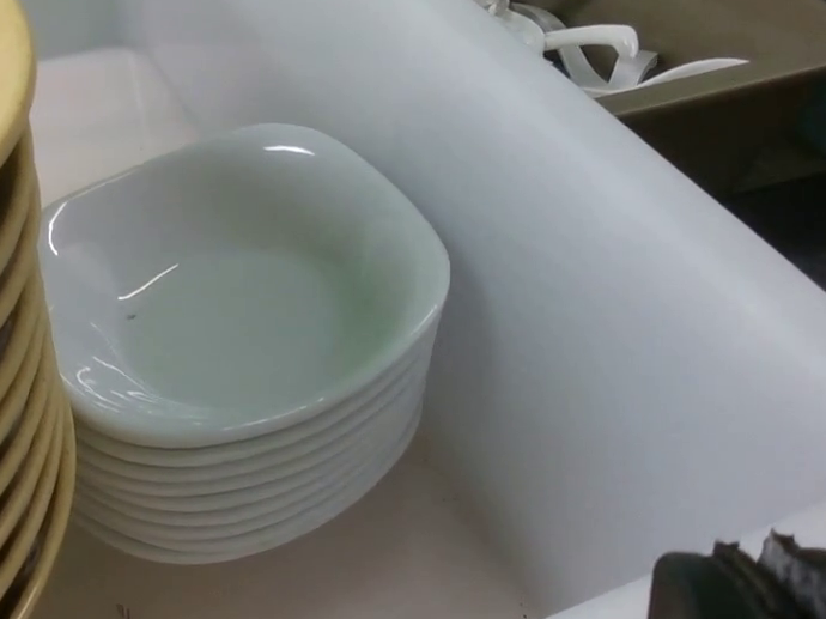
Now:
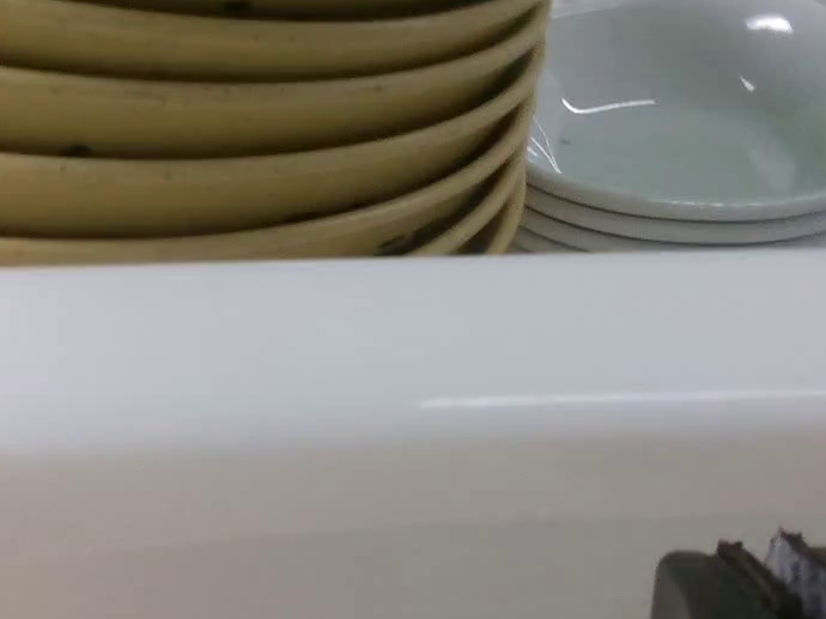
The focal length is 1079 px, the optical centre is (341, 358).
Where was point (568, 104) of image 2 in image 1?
[115, 295]
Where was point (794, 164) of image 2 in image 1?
[336, 308]
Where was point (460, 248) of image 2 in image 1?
out of view
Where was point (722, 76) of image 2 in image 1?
[263, 218]
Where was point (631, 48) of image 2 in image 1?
[174, 206]
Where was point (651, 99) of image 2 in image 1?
[204, 254]
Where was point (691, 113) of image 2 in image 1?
[243, 260]
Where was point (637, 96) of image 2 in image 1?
[190, 254]
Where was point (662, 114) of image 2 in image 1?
[216, 268]
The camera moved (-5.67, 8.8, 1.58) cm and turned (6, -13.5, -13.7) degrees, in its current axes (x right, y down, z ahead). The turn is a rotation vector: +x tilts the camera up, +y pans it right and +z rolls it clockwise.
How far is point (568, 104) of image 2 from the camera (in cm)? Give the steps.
Same point in image 1: (115, 295)
Lens distortion: small
Without the rotation = (115, 295) rotated by (-6, 13.5, 13.7) degrees = (378, 387)
Disparity in y = 387 - 104 = 283 px
Pixels from centre = 387 - 358 = 29 px
Depth = (focal length * move down - pixels from centre * move ahead) / disparity = (1079 * 8.8 - 29 * 1.58) / 283 = (9495.2 - 45.82) / 283 = 9449.38 / 283 = 33.4 cm
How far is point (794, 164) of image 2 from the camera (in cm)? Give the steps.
Same point in image 1: (336, 308)
Lens distortion: small
Without the rotation = (336, 308) rotated by (-6, 13.5, 13.7) degrees = (591, 452)
Disparity in y = 452 - 164 = 288 px
Pixels from centre = 452 - 358 = 94 px
Depth = (focal length * move down - pixels from centre * move ahead) / disparity = (1079 * 8.8 - 94 * 1.58) / 288 = (9495.2 - 148.52) / 288 = 9346.68 / 288 = 32.5 cm
